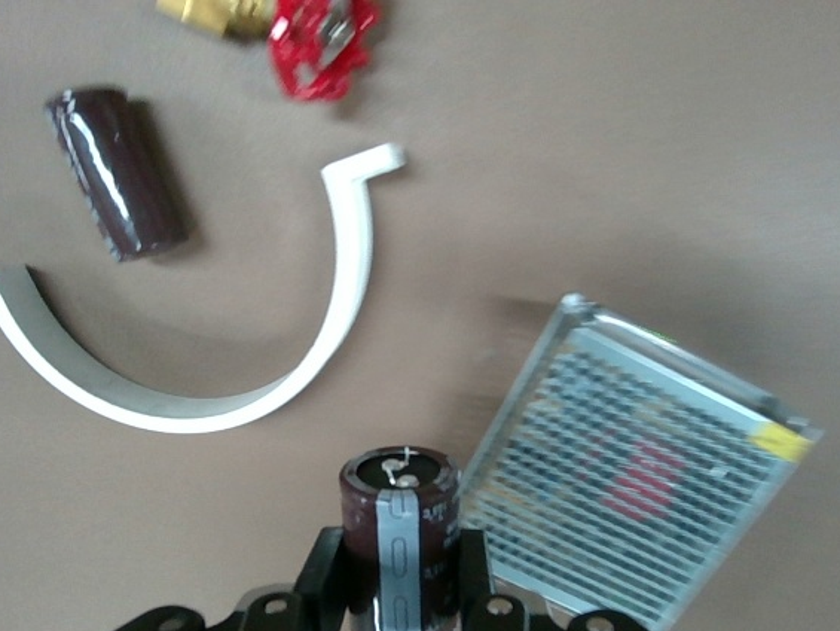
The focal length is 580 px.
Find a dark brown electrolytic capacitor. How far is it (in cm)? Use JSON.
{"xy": [397, 490], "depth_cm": 14.1}
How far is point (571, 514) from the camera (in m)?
0.234
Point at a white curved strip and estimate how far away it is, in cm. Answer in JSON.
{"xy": [8, 290], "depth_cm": 24.0}
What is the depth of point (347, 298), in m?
0.230
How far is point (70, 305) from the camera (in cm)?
25.9
